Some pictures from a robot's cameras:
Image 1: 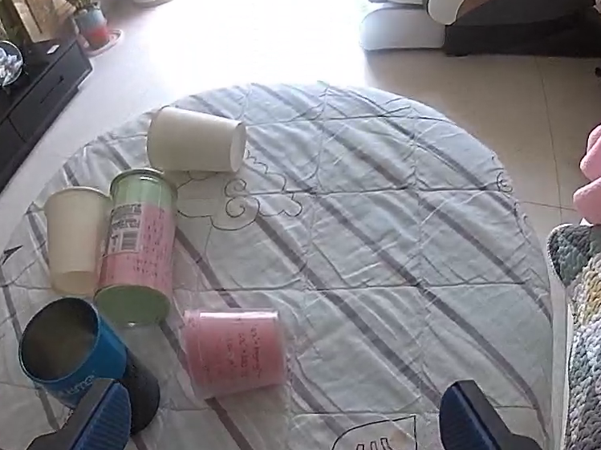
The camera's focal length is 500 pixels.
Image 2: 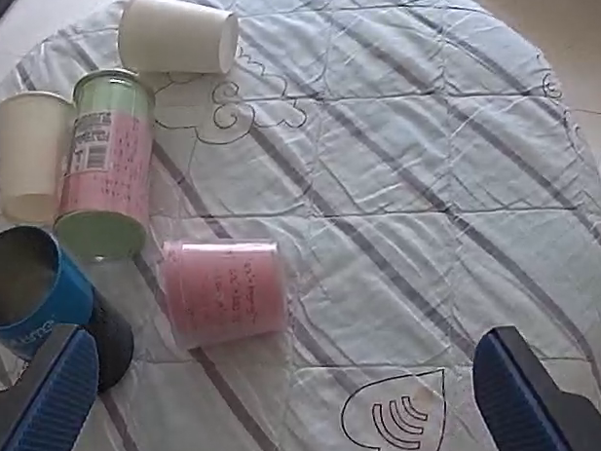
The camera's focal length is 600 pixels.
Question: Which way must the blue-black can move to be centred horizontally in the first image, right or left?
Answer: right

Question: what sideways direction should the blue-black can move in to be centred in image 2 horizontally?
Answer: right

